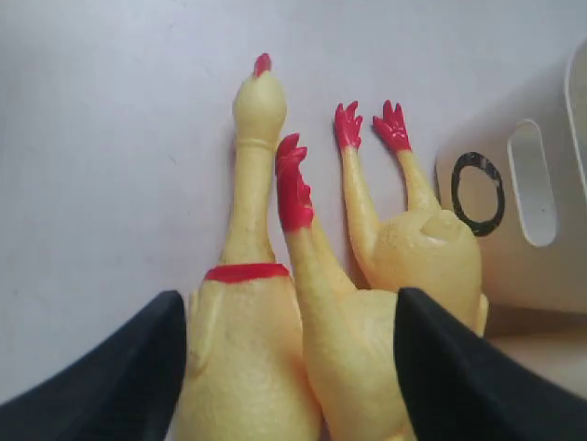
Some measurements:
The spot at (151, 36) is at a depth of 35 cm.
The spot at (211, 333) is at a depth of 27 cm.
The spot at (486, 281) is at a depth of 35 cm.
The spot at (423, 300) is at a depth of 11 cm.
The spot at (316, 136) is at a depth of 37 cm.
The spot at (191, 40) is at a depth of 36 cm.
